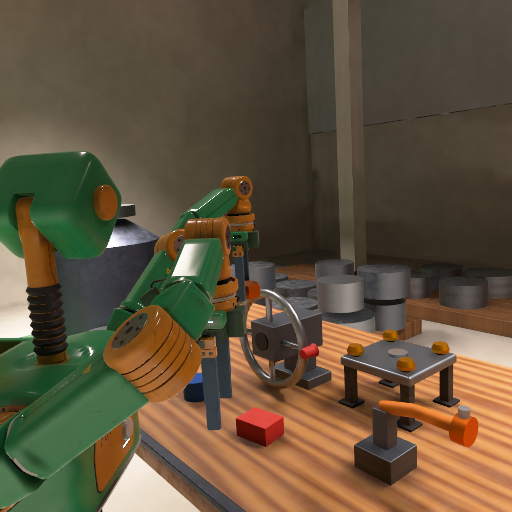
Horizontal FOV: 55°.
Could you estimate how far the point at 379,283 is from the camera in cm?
397.2

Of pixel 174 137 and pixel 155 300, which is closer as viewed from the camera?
pixel 155 300

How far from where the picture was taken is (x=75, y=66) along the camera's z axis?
663.1 cm

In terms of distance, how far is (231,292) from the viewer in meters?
0.623

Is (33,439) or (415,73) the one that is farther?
(415,73)

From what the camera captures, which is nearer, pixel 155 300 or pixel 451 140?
pixel 155 300

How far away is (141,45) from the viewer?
7.197 m

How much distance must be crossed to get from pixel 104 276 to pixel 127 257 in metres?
0.220

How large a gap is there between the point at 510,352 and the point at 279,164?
6005 millimetres

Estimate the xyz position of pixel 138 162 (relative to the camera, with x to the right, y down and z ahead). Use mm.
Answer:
(-1755, -1396, 7319)

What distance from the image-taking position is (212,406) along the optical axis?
24.22 inches

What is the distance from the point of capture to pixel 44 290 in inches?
25.09

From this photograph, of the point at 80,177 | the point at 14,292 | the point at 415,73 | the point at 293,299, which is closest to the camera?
the point at 80,177

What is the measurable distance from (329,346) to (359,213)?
17.102 feet

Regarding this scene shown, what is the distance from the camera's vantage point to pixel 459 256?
295.23 inches

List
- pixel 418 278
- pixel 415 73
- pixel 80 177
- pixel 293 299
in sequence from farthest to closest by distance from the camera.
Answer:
pixel 415 73, pixel 418 278, pixel 293 299, pixel 80 177

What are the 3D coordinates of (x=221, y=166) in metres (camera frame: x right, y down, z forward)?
(-0.582, -1.510, 8.267)

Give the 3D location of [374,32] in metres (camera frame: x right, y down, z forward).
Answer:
(1.802, -3.399, 7.453)

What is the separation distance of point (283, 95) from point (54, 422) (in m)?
9.124

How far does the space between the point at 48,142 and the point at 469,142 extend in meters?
5.891

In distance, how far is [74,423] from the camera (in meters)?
0.453

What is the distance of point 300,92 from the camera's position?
364.64 inches

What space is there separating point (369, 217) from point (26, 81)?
5736 millimetres
